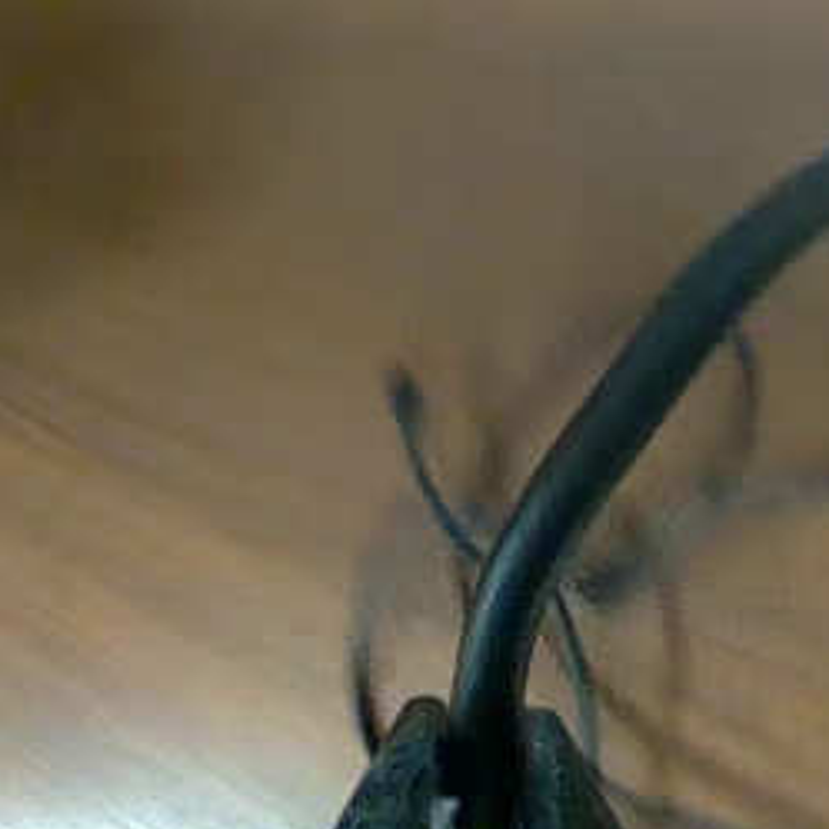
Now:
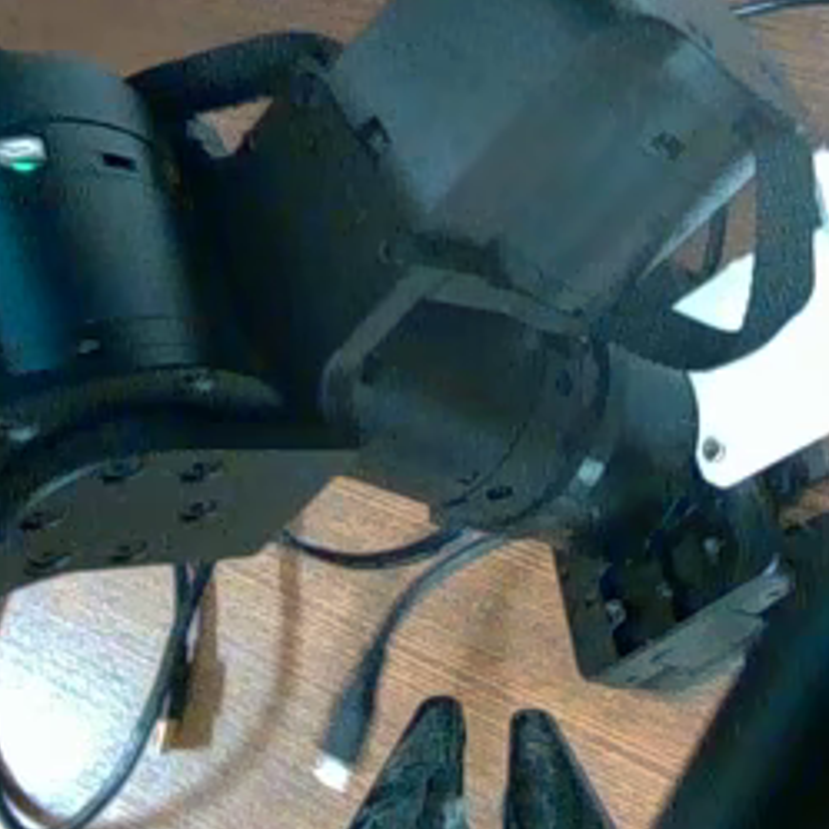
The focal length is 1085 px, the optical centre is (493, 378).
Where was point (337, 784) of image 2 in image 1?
out of view
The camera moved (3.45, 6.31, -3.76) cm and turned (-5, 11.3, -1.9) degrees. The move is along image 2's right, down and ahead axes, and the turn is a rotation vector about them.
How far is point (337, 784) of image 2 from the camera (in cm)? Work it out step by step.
In image 1: out of view, so can't triangulate
Depth by eye ≈ 38.8 cm
